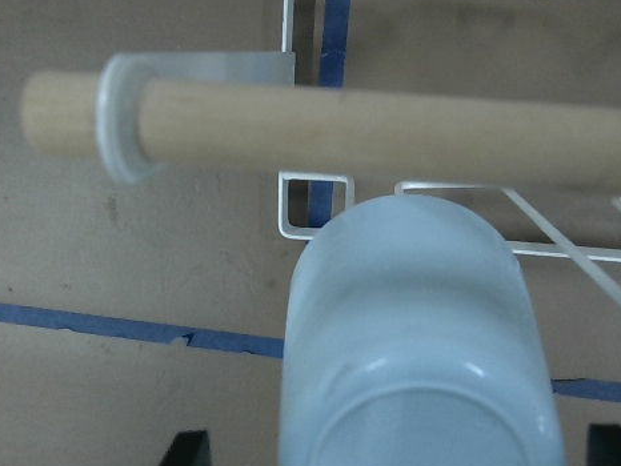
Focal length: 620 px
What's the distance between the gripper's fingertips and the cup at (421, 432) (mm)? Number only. 46
